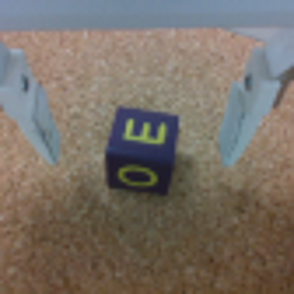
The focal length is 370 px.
Query: Tell me how wide the purple block at <141, 148> is.
Result: 32 mm
